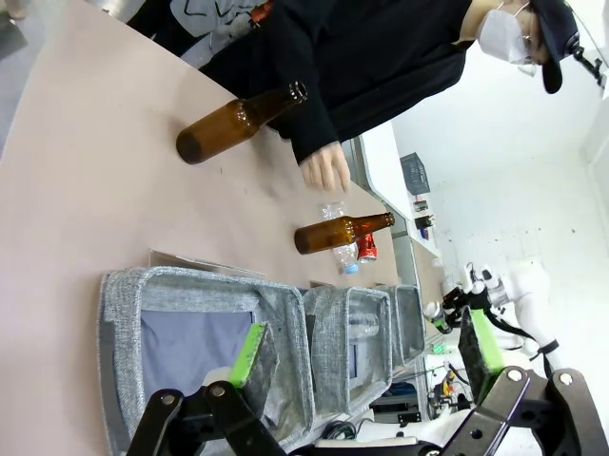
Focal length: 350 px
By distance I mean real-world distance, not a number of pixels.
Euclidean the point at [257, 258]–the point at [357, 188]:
571 mm
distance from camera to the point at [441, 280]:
2514 mm
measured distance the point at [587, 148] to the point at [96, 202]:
3798 mm
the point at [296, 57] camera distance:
534 mm
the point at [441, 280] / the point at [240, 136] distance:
2438 mm
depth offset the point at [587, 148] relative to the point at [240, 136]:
2087 mm
